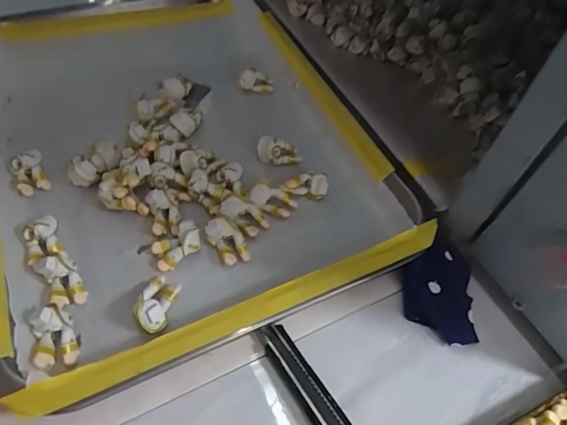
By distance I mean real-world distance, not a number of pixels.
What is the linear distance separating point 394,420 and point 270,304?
0.09 m

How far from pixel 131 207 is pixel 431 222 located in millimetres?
186

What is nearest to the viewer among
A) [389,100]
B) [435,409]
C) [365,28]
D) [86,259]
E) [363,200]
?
[435,409]

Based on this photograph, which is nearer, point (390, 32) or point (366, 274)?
point (366, 274)

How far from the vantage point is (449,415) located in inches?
8.21

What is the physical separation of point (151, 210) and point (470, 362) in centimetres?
20.7

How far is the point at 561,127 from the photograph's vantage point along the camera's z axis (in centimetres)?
18.0

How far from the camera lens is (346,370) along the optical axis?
0.722ft

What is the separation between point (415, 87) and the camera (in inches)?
13.52

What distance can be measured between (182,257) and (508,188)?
7.24 inches

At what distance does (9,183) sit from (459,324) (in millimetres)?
289

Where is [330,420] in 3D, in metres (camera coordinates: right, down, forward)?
(0.023, 0.101, 0.198)

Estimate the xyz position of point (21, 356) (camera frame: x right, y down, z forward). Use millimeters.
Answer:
(-127, 70, 198)

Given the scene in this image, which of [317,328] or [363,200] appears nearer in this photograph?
[317,328]

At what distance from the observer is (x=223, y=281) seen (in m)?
0.24

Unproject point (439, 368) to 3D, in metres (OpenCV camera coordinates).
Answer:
(0.086, 0.086, 0.223)

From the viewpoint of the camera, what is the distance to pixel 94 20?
371mm

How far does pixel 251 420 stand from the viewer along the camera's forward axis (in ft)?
0.66

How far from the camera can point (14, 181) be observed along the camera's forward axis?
26.2cm

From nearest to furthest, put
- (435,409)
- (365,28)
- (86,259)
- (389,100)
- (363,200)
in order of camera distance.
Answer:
(435,409) → (86,259) → (363,200) → (389,100) → (365,28)

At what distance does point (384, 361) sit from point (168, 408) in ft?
0.38

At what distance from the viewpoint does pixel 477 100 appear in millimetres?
312

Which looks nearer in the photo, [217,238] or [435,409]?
[435,409]
